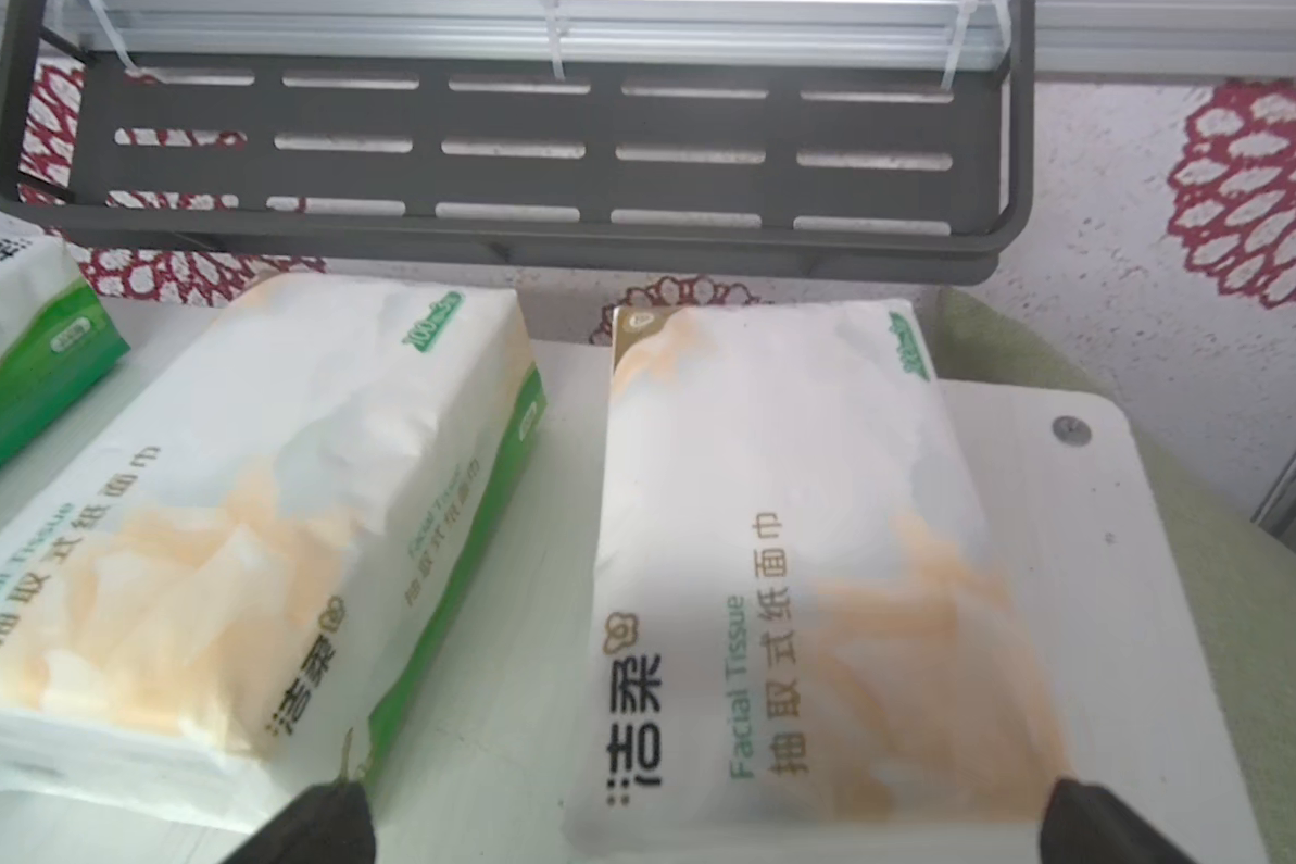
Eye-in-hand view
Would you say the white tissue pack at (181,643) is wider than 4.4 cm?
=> yep
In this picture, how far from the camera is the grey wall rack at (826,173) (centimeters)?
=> 35.6 cm
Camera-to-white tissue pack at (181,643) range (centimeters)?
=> 13.6 cm
